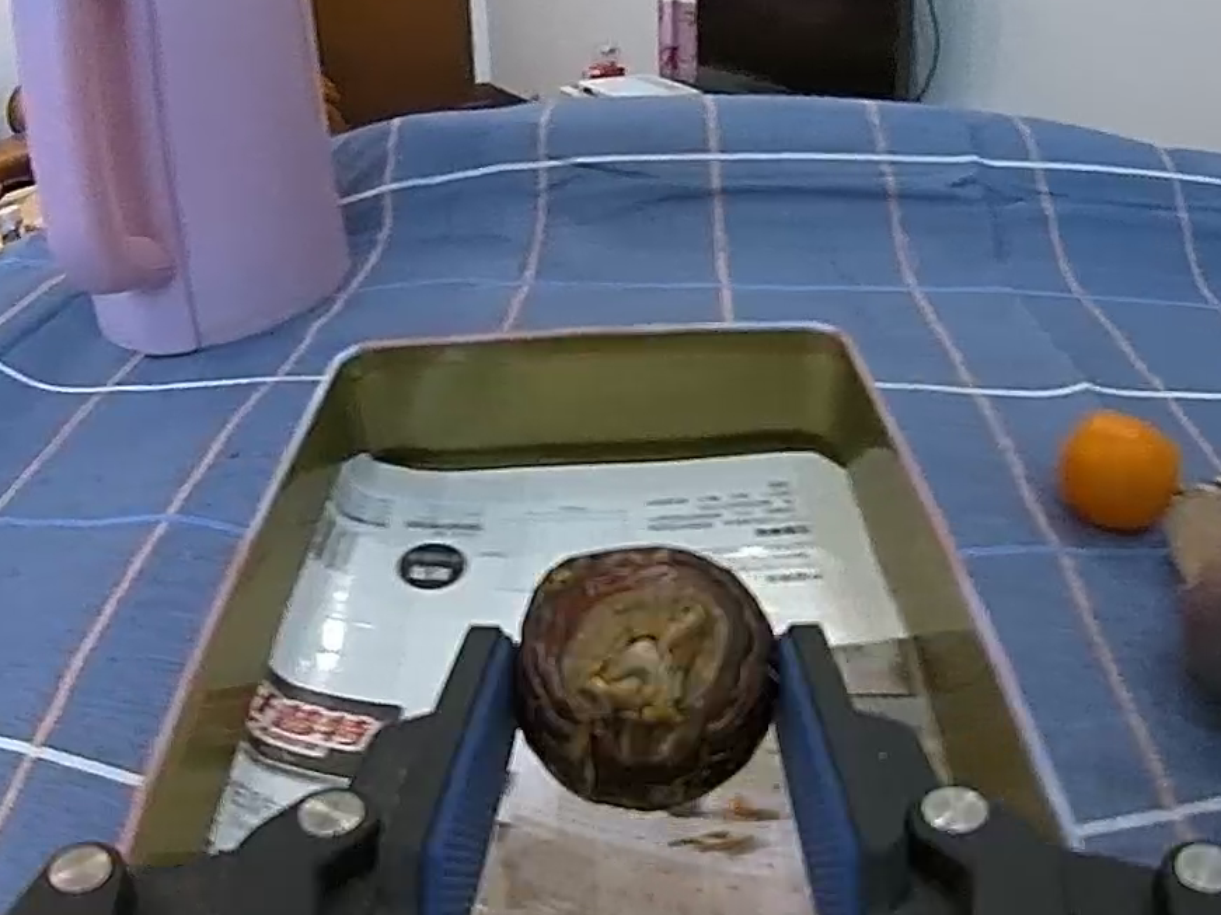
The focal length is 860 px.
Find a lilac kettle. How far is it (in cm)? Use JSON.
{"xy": [164, 34], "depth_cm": 27.9}
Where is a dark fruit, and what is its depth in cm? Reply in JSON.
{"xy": [648, 653], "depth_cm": 10.5}
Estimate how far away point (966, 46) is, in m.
1.52
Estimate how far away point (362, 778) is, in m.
0.09
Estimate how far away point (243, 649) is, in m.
0.16
